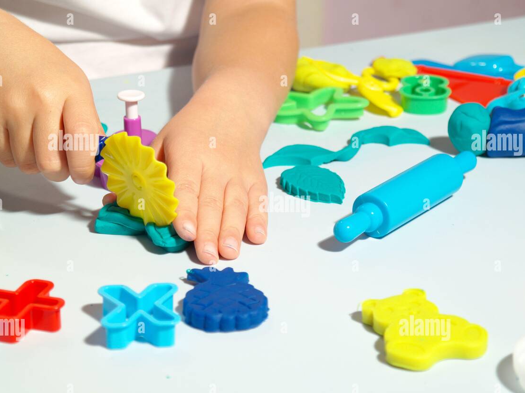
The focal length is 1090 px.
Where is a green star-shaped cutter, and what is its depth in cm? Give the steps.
Position in the image: (317, 99)
Edge pixels: (278, 112), (367, 103)
Size in the image = sqrt((367 - 278)^2 + (112 - 103)^2) = 89 px
True size: about 6.4 cm
Distance = focal length * true size / size in the image = 1090 * 6.4 / 89 = 78.4 cm
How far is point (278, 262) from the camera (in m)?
0.597
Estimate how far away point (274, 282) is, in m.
0.579
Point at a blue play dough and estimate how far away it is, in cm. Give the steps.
Position in the image: (223, 301)
Edge pixels: (186, 294), (268, 310)
Size in the image = sqrt((268 - 186)^2 + (310 - 294)^2) = 84 px
True size: about 4.2 cm
Distance = focal length * true size / size in the image = 1090 * 4.2 / 84 = 54.5 cm
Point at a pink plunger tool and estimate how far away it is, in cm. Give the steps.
Position in the image: (129, 126)
Edge pixels: (103, 187), (142, 92)
Size in the image = sqrt((142 - 103)^2 + (187 - 92)^2) = 103 px
True size: about 6.3 cm
Distance = focal length * true size / size in the image = 1090 * 6.3 / 103 = 66.7 cm
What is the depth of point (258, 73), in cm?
76.3
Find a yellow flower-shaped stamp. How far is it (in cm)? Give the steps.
Position in the image: (138, 180)
Edge pixels: (110, 135), (168, 223)
Size in the image = sqrt((168 - 110)^2 + (223 - 135)^2) = 105 px
True size: about 5.8 cm
Distance = focal length * true size / size in the image = 1090 * 5.8 / 105 = 60.2 cm
